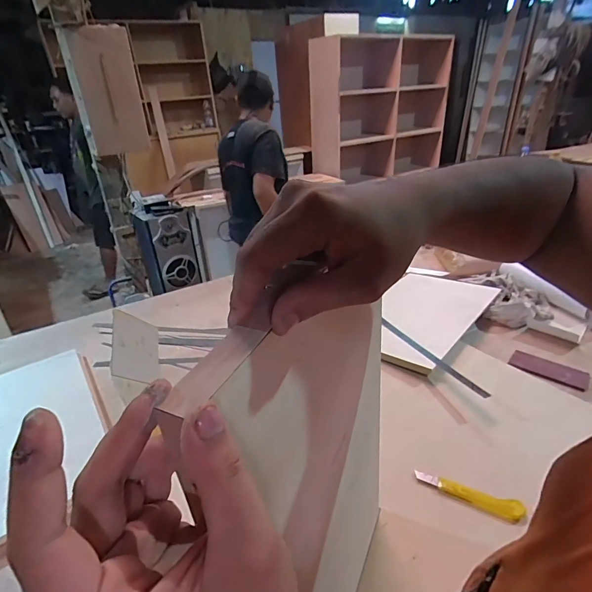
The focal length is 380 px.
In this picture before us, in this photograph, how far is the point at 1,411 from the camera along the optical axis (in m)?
0.937

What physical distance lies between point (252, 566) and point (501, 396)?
2.983ft

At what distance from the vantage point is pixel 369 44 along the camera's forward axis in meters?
2.414

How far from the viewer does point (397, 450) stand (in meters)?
0.792

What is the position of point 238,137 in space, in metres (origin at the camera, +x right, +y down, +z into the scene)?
(-0.233, -0.646, 1.556)

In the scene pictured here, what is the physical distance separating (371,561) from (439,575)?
10.6cm

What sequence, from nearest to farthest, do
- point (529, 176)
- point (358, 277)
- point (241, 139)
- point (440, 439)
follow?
point (358, 277)
point (529, 176)
point (440, 439)
point (241, 139)

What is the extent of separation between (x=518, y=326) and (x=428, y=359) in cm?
41.8

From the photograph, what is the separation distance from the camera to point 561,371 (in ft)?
3.313

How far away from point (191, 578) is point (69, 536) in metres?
0.049

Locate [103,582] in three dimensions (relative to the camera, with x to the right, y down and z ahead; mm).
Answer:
(-71, 106, 141)

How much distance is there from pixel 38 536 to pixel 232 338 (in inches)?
4.53

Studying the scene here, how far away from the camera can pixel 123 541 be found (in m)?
0.164

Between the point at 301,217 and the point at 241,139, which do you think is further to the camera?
the point at 241,139

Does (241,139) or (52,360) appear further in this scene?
(241,139)

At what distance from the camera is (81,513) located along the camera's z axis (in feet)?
0.509

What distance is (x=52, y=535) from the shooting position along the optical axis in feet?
0.446

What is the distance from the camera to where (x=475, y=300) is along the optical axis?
123.8 cm

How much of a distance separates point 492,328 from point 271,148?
1087mm

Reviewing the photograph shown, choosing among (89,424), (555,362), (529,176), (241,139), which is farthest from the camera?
(241,139)

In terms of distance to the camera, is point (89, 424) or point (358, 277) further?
point (89, 424)

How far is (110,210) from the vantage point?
7.203 feet

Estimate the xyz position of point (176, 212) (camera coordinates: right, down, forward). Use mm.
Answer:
(-640, -449, 2045)
